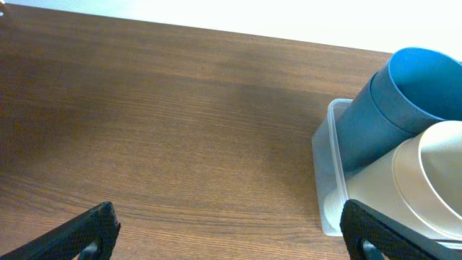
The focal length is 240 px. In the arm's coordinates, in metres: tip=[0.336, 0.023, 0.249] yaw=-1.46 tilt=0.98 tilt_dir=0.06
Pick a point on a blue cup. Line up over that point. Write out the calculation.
Blue cup: pixel (416, 87)
Going straight down, the gripper lands at: (217, 249)
Offset right in the image ≈ 0.217 m
Offset up in the image ≈ 0.157 m
Image right, in the arm's axes = (cos(yaw), sin(yaw)) = (cos(-1.46), sin(-1.46)) = (0.111, -0.994)
Image up, in the arm's axes = (-sin(yaw), cos(yaw)) = (0.994, 0.111)
Move = offset right · image right + offset up · image up = 0.217 · (0.111, -0.994) + 0.157 · (0.994, 0.111) = (0.180, -0.198) m
Target = tip + move = (0.336, 0.023) + (0.180, -0.198) = (0.516, -0.175) m
Distance to move = √(0.180² + (-0.198)²) = 0.268 m
Already lined up (within 0.02 m)? 0.268 ≥ 0.02, so no
